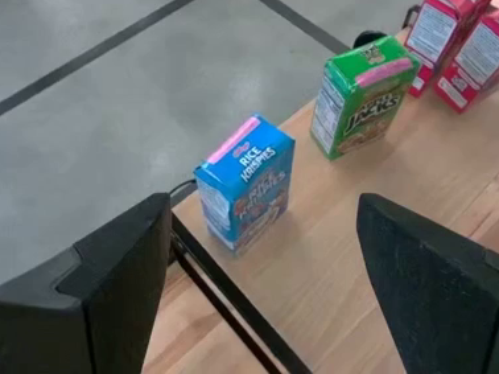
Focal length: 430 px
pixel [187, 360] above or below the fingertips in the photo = below
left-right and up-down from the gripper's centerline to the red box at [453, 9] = 7.9 in to the right and 1.3 in up
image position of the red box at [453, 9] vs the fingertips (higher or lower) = higher
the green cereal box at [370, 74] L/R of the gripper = right
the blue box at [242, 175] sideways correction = 0.1 in to the left
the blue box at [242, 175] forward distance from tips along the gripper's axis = 7.5 in
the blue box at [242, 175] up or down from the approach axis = down
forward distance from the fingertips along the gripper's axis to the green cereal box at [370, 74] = 10.5 in
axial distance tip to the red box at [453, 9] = 12.8 in
